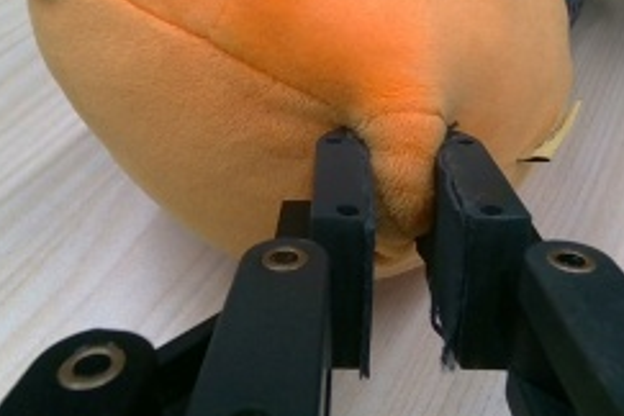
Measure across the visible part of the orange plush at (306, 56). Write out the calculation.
True size ≈ 12.1 cm
Edge pixels: (44, 56), (566, 56)
Size in pixels = 566 − 44 = 522 px
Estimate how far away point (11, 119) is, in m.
0.21
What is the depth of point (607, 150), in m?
0.20
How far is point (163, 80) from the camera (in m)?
0.10
